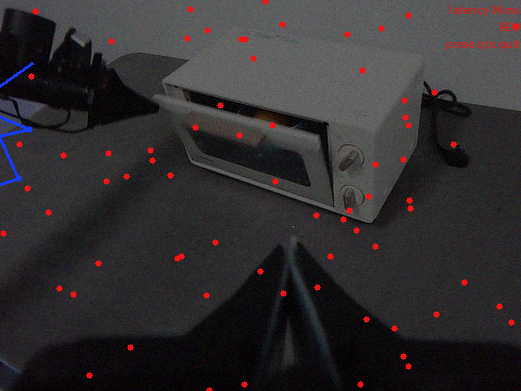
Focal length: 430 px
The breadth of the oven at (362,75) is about 26.4 cm.
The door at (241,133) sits 62.3 cm from the camera.
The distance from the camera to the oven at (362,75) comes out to 63.2 cm.
